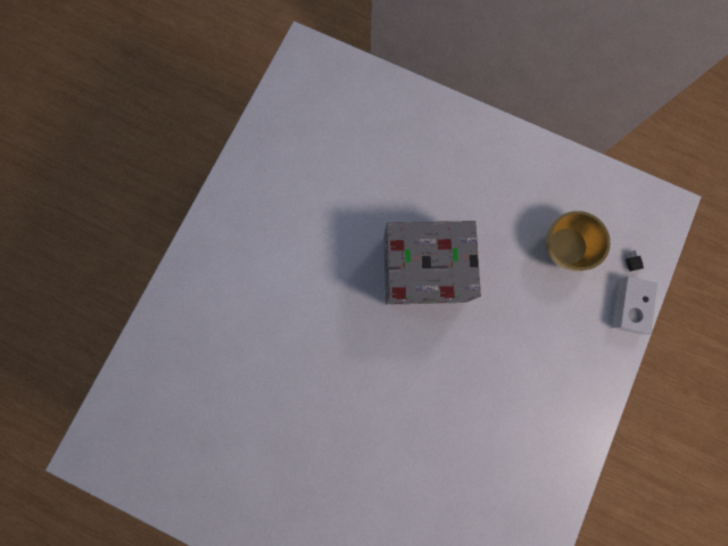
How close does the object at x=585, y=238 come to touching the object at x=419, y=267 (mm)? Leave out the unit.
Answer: 112
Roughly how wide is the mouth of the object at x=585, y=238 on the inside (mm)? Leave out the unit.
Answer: 78
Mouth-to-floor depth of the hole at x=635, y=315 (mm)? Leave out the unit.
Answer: 8
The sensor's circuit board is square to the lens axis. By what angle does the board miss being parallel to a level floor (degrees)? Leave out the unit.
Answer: 9
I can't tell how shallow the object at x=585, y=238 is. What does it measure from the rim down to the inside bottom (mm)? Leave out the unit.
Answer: 37
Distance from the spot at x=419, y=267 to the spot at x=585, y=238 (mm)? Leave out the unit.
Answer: 276
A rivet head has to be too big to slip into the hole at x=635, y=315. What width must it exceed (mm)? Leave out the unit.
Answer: 22
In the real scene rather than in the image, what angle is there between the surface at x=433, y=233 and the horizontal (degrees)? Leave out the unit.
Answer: 0
